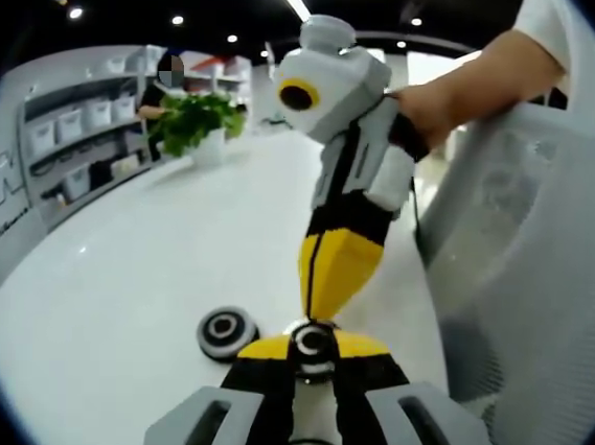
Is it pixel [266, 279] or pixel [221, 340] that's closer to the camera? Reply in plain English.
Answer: Depth-wise, of pixel [266, 279] and pixel [221, 340], the nearer is pixel [221, 340].
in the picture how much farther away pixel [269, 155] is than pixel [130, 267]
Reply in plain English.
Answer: Along the optical axis, pixel [269, 155] is offset behind pixel [130, 267] by 53.6cm.
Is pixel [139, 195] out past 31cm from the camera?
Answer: yes
